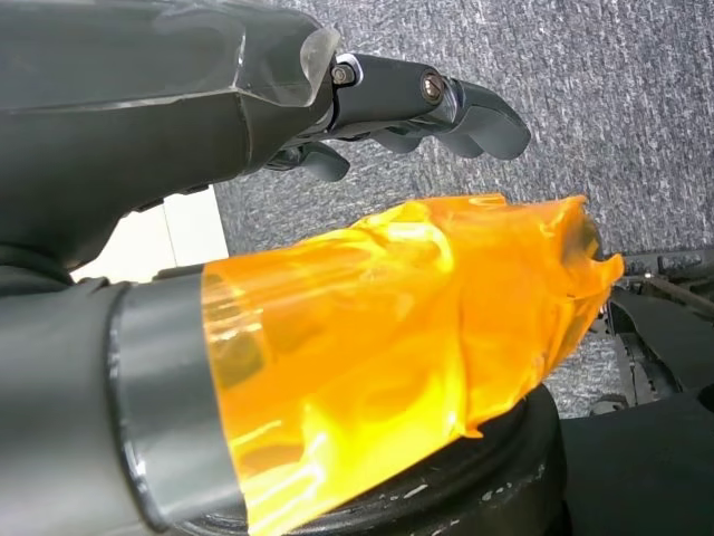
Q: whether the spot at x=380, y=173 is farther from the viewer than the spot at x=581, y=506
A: Yep
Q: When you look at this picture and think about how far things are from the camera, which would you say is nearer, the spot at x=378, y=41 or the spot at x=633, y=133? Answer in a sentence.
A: From the camera's viewpoint, the closer of the spot at x=378, y=41 and the spot at x=633, y=133 is the spot at x=633, y=133.
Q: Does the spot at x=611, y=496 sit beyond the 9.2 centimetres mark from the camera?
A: Yep
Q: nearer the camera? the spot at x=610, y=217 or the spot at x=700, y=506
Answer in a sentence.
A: Of the spot at x=610, y=217 and the spot at x=700, y=506, the camera is closer to the spot at x=700, y=506.
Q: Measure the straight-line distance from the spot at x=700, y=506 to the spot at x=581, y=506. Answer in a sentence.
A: From the spot at x=700, y=506 to the spot at x=581, y=506 it is 3.5 centimetres.
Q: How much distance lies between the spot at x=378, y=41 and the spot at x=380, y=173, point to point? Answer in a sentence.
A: Going straight from the spot at x=378, y=41 to the spot at x=380, y=173 covers 22.4 centimetres.
